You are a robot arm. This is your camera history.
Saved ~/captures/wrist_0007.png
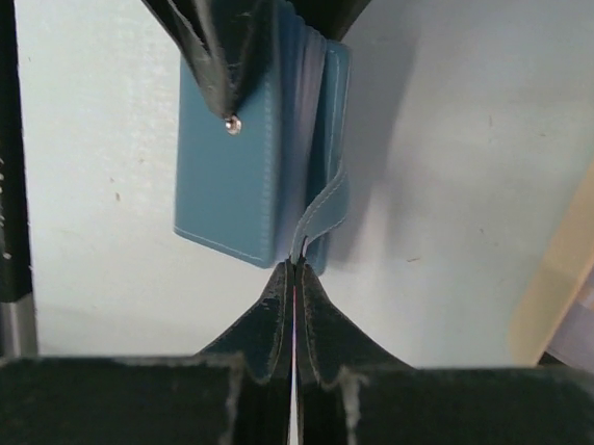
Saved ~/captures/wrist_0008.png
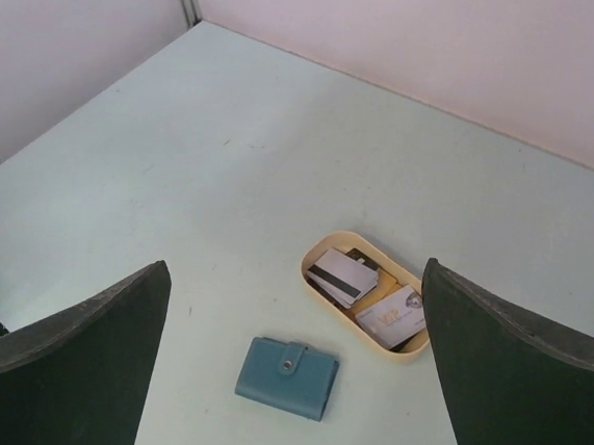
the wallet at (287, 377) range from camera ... 0.52 m
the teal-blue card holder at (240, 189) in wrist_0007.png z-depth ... 0.16 m
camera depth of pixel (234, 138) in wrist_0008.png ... 0.79 m
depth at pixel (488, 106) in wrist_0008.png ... 0.74 m
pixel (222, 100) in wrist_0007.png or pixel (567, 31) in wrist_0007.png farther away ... pixel (567, 31) in wrist_0007.png
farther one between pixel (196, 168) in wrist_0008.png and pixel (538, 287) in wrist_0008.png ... pixel (196, 168) in wrist_0008.png
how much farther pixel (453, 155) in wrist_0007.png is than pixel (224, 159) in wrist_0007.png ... 0.04 m
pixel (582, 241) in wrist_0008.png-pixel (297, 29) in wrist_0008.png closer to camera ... pixel (582, 241) in wrist_0008.png
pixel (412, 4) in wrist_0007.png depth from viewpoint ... 0.18 m
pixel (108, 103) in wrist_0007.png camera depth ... 0.22 m
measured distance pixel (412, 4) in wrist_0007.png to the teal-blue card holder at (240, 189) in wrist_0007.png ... 0.10 m
